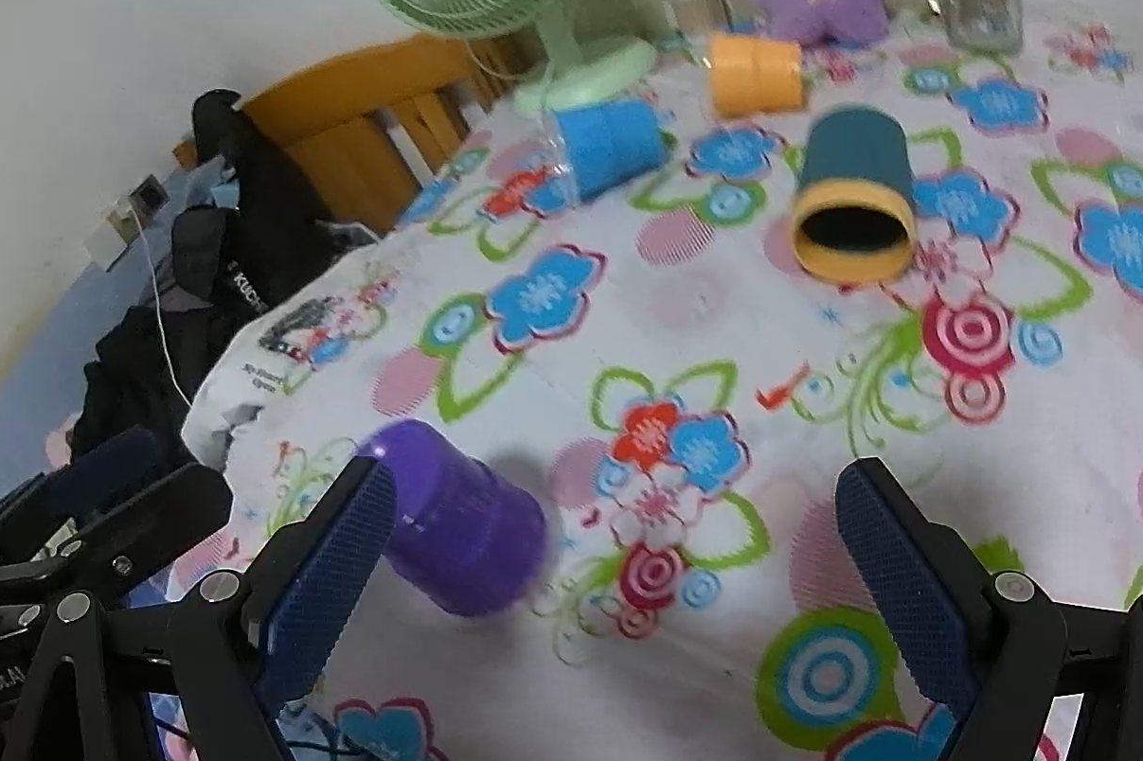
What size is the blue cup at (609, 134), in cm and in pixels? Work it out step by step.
Physical size ≈ 6.2 cm
Edge pixels: (601, 102), (622, 182)
Apparent size = √((622 - 601)² + (182 - 102)²) = 83 px
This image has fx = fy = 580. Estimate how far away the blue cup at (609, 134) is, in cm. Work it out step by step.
Distance from the camera = focal length × physical size / apparent size = 580 × 6.2 / 83 = 43.3 cm
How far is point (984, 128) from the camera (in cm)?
34.7
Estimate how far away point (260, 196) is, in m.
0.879
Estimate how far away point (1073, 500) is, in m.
0.172
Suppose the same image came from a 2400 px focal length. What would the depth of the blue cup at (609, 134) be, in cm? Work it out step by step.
Distance from the camera = focal length × physical size / apparent size = 2400 × 6.2 / 83 = 179.3 cm
